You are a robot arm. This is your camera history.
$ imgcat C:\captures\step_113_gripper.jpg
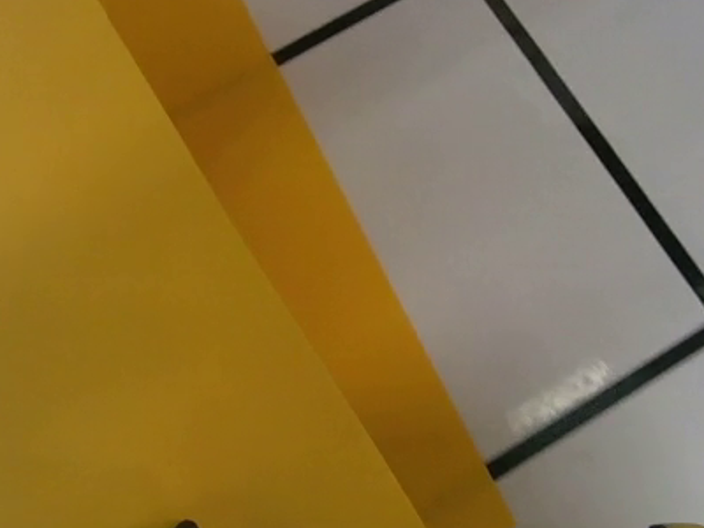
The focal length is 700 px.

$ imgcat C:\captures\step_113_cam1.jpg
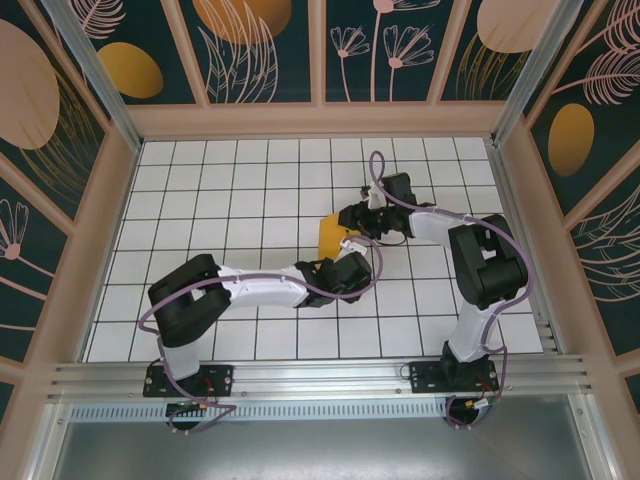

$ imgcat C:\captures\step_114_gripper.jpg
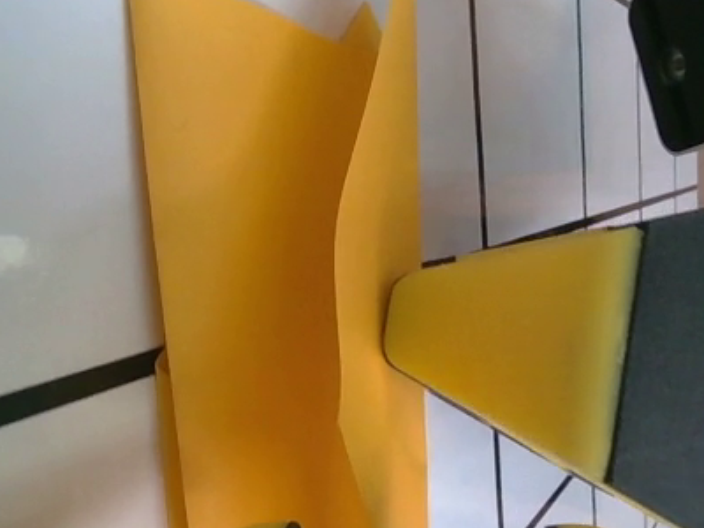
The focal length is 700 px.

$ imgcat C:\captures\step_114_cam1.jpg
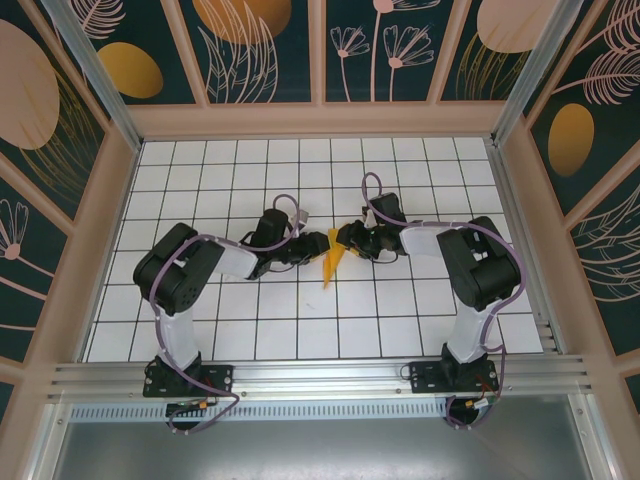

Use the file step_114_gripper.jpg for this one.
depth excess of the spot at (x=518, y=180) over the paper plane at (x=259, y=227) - 10.1 cm
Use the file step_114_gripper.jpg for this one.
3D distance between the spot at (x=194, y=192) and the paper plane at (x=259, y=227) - 1.5 cm
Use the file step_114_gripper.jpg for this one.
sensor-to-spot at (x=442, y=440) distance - 18.4 cm
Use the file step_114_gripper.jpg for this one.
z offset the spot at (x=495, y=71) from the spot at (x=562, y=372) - 11.5 cm
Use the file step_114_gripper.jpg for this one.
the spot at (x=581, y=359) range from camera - 9.3 cm
